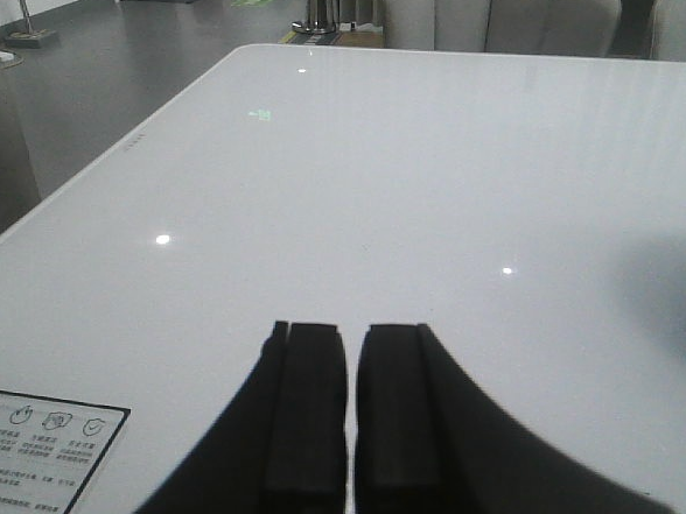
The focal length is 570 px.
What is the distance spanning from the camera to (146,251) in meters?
0.424

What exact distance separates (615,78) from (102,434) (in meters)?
0.746

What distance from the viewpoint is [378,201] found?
49.0 cm

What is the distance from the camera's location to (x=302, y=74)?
77.1 cm

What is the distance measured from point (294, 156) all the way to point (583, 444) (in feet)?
1.216

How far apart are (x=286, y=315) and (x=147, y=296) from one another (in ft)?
0.312

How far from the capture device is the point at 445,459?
0.079 metres

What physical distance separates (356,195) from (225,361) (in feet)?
0.704

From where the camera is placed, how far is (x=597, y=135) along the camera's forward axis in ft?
1.974

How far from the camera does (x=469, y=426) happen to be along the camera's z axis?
0.265ft

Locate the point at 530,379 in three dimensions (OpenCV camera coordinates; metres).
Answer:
(0.105, 0.068, 0.325)

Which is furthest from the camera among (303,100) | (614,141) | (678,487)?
(303,100)

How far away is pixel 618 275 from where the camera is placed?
1.309 ft

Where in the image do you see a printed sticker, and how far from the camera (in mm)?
(37, 456), 285 mm

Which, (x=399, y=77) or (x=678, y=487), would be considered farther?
(x=399, y=77)

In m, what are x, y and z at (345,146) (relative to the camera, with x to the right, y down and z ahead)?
(0.003, -0.114, 0.583)

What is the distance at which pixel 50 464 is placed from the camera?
0.924 ft

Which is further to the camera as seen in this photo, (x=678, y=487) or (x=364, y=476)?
(x=678, y=487)
